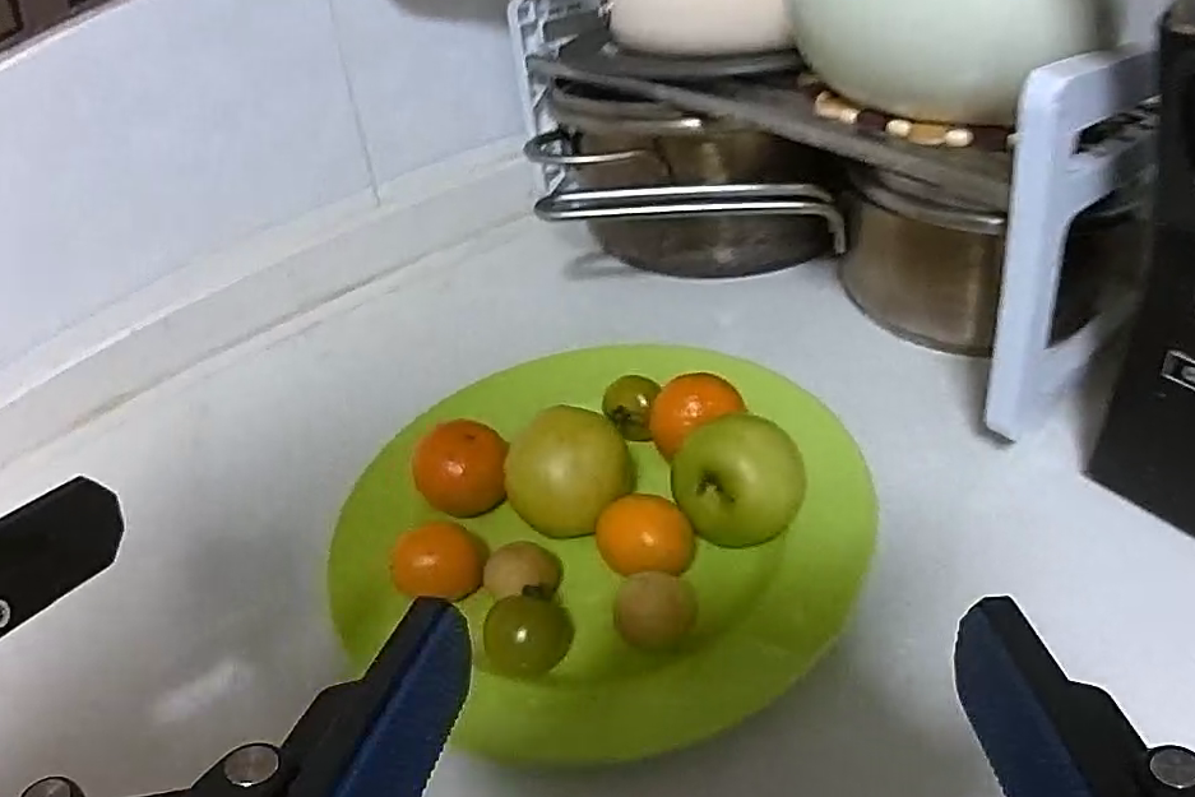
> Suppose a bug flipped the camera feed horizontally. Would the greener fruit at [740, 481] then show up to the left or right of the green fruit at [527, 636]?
left
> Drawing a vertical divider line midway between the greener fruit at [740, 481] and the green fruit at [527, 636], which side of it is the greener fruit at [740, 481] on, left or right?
right
